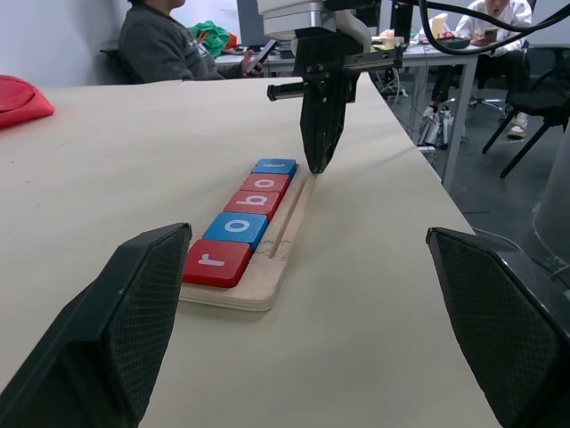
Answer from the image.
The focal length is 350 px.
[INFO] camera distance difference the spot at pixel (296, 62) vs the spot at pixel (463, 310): 0.18 m
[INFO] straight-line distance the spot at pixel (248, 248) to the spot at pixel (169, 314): 0.11 m
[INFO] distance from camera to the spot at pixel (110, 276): 0.07 m
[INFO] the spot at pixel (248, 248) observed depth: 0.20 m
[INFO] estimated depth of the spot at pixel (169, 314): 0.08 m
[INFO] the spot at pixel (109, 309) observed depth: 0.06 m
